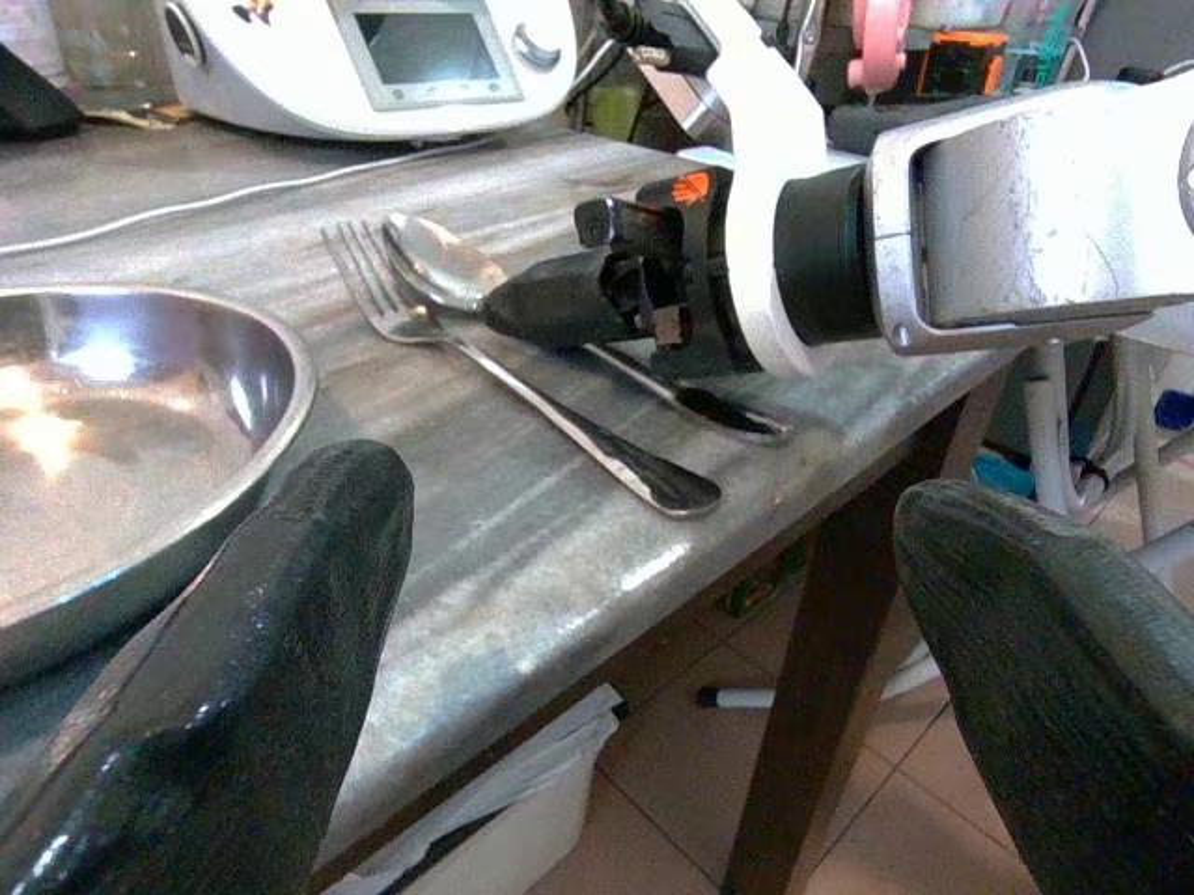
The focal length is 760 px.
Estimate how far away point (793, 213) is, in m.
0.197
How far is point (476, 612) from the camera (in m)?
0.173
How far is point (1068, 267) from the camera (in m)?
0.158
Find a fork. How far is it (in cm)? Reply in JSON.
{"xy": [396, 308], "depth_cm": 30.0}
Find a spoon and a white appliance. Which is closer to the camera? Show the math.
Spoon: at (450, 269), depth ≈ 32.1 cm
White appliance: at (338, 69), depth ≈ 48.5 cm
Compare the depths: 32.1 < 48.5
Closer: spoon
